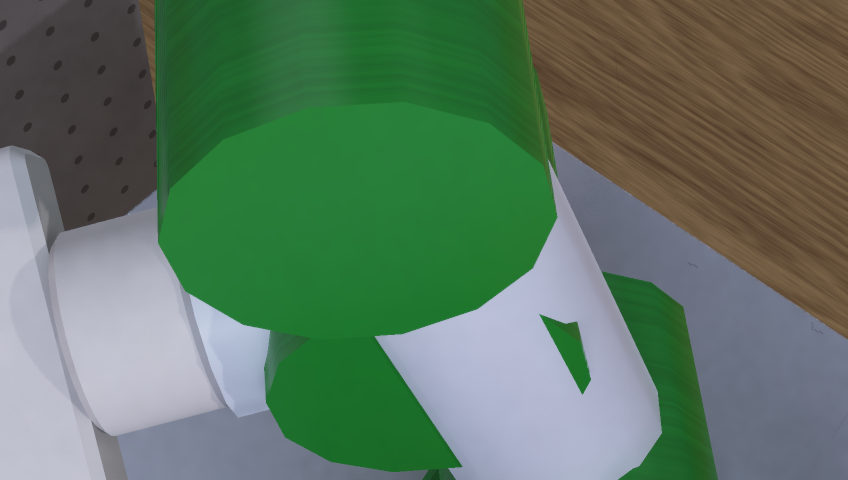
Measured in 3D, the distance from the point at (776, 166) to the point at (475, 467) is 119 centimetres.
In the comparison between the point at (741, 350) and the point at (614, 386), the closer to the camera is the point at (614, 386).
Of the point at (776, 166) and the point at (573, 438), the camera is farther from the point at (776, 166).
